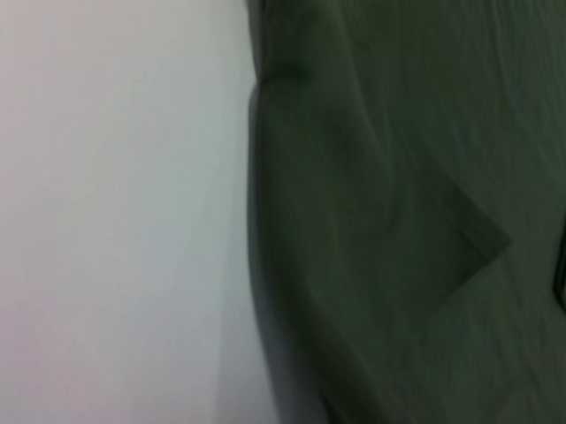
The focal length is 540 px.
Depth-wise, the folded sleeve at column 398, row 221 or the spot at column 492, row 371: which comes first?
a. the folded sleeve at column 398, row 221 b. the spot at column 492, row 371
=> a.
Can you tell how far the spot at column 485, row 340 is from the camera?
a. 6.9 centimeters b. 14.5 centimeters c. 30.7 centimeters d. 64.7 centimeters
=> c.
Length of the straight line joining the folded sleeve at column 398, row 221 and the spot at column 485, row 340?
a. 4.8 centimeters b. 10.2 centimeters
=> b.
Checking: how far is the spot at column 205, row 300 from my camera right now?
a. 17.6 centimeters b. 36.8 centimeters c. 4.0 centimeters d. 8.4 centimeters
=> a.
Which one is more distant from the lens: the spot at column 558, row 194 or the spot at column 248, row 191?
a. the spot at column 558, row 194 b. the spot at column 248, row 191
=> a.
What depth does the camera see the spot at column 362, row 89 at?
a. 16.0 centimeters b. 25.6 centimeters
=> b.
